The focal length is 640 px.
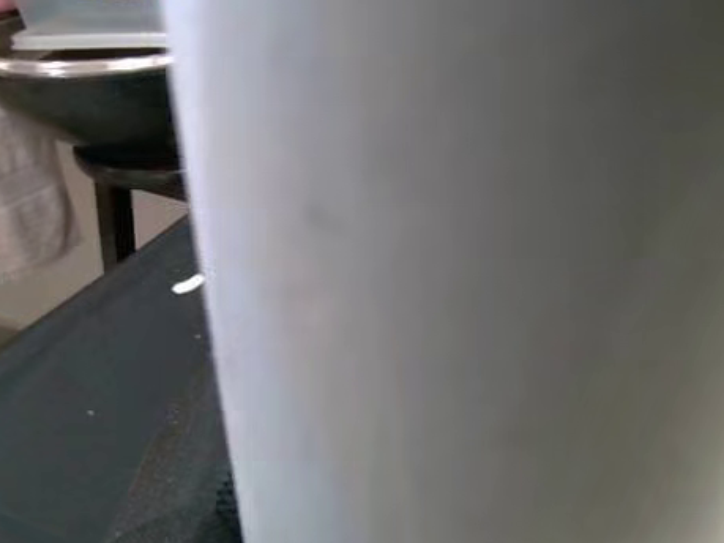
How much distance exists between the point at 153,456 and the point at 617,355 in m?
0.054

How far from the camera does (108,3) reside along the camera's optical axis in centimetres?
56.5

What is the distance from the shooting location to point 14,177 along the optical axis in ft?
2.486

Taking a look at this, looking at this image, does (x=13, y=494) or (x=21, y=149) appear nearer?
(x=13, y=494)

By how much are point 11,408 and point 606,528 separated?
0.267 m

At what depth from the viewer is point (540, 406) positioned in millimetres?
54

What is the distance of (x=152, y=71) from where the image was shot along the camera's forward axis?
0.540 metres

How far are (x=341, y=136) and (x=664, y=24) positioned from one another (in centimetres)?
2.3

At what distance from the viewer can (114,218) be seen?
745 millimetres

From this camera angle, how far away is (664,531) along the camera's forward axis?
0.064 m

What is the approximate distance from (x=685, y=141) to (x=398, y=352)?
0.027 meters

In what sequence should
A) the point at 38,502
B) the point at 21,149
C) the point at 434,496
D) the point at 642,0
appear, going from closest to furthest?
1. the point at 642,0
2. the point at 434,496
3. the point at 38,502
4. the point at 21,149

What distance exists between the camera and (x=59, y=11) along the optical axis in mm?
593

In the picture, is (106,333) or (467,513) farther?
(106,333)

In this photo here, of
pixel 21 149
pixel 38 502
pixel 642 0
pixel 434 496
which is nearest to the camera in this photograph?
pixel 642 0

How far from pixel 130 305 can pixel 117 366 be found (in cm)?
4.7

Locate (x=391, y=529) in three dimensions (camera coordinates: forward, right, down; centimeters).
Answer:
(6.3, 0.3, 2.5)

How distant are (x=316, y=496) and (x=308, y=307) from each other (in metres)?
0.021

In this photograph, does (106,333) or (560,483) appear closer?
(560,483)

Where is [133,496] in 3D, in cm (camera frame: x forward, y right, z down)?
(6.6, -2.3, 2.3)

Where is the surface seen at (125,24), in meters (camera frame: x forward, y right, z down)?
(0.569, -0.216, -0.225)

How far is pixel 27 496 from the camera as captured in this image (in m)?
0.232

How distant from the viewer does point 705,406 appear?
0.055m
